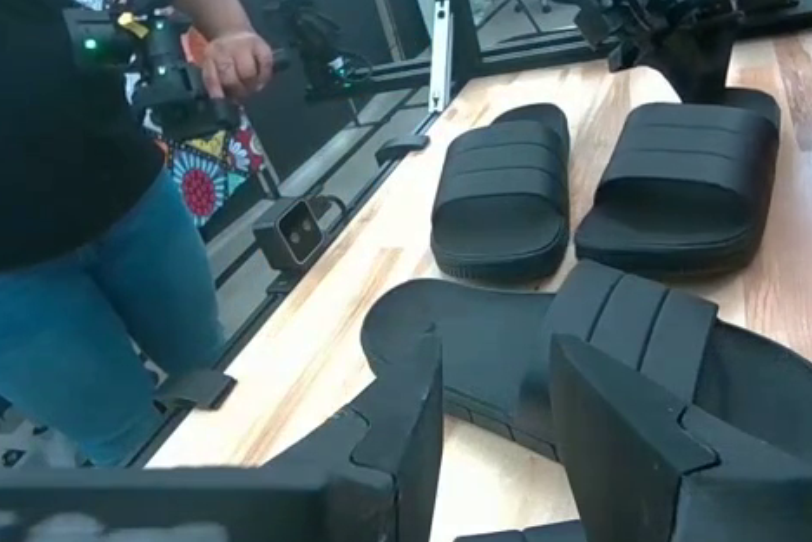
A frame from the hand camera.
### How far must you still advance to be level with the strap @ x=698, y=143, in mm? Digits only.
258

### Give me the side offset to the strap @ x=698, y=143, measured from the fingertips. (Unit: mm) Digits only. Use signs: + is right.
148

